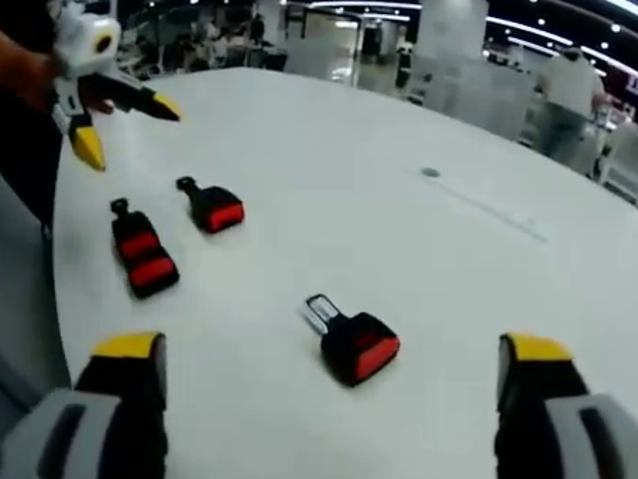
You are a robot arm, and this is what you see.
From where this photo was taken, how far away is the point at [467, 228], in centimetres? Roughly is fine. 40 centimetres.
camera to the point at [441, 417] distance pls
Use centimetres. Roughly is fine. 19 centimetres.
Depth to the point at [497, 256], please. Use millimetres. 355 millimetres.
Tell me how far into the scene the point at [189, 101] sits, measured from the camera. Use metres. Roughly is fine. 0.87 metres.
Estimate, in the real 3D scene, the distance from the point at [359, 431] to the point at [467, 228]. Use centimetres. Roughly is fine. 33 centimetres.
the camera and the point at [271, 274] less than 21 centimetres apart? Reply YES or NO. NO.
